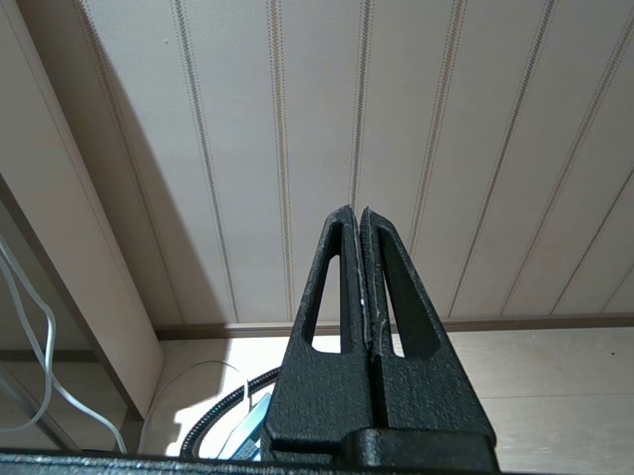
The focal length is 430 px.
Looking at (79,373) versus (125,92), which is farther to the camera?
(79,373)

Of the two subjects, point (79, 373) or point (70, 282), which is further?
point (79, 373)

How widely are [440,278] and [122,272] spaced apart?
602mm

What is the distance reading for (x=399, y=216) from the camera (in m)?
0.734

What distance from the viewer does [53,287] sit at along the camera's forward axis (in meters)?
0.645

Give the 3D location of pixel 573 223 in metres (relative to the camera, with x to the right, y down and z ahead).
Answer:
(0.434, -0.023, 0.712)

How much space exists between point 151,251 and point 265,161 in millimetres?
316

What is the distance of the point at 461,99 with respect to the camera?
588 millimetres

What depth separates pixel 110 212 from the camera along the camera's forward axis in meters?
0.765

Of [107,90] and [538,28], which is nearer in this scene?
[538,28]

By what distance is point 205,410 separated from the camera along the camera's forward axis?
847 millimetres

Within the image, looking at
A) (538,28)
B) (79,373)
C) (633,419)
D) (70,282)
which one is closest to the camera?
(538,28)

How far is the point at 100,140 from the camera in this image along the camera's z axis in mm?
670

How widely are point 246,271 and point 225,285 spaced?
68mm

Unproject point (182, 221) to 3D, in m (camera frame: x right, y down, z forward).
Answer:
(-0.244, -0.028, 0.771)

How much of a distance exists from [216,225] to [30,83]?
1.134ft

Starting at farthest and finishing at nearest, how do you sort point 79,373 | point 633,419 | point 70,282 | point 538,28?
point 79,373
point 633,419
point 70,282
point 538,28

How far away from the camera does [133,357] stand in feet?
2.615

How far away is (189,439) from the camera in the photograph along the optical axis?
30.95 inches

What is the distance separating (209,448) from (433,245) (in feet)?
1.832

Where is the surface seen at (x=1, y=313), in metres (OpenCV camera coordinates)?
(-0.634, 0.152, 0.847)

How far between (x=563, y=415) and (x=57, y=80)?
0.994m

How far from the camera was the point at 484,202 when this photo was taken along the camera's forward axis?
0.698 metres
